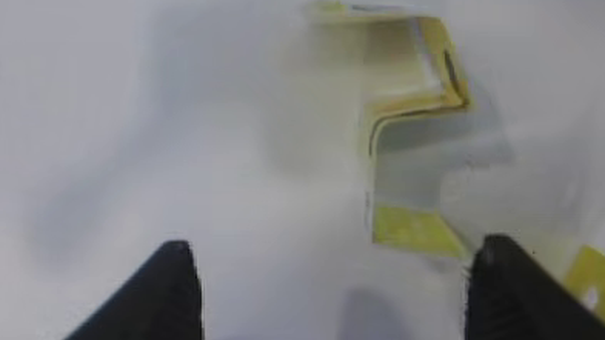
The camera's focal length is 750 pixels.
[request] The paper seen at (413, 230) sits on which side of the fingers, left or right?
[reply] right
[request] How far past the fingertips, in the pointing direction, is the paper seen at (413, 230)? Round it. Write numbers in words.
[reply] six centimetres
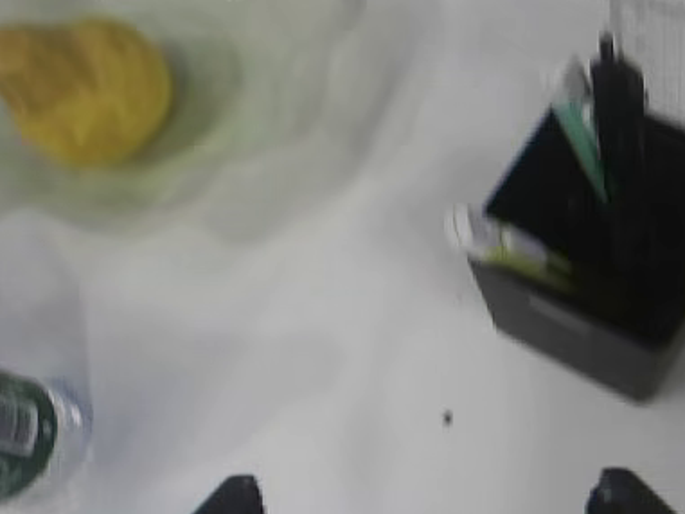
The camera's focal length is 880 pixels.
[request] The pear sits on which side of the fingers, left or right?
[reply] left
[request] How far past the fingertips, in the pointing direction, is the pear? Round it. Write numbers in words.
[reply] thirty-one centimetres
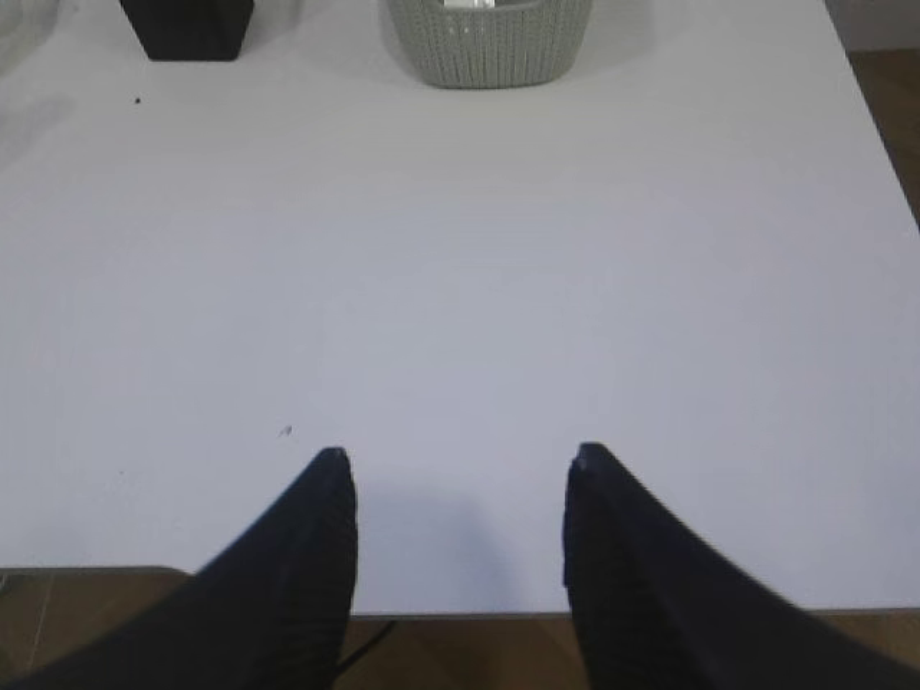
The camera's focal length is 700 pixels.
[request] The basket seen at (488, 36) sits on which side of the fingers, left or right?
[reply] right
[request] How far past the fingertips, in the pointing direction, is the basket seen at (488, 36)? Round it. Write numbers in words.
[reply] forty-one centimetres
